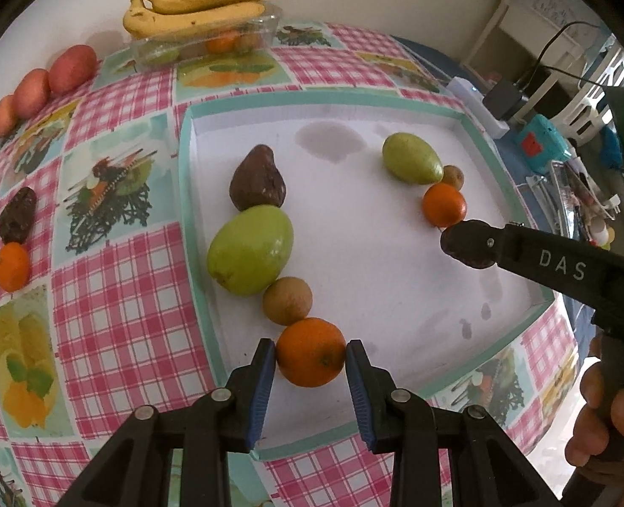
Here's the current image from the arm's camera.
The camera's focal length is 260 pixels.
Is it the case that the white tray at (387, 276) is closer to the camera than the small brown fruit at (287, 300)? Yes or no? no
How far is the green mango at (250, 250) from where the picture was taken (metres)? Roughly 0.121 metres.
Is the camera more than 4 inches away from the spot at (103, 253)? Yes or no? yes
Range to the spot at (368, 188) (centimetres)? Around 19.3 centimetres.
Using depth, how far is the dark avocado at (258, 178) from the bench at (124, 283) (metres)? About 0.108 metres.
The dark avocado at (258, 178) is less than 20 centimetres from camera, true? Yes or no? yes
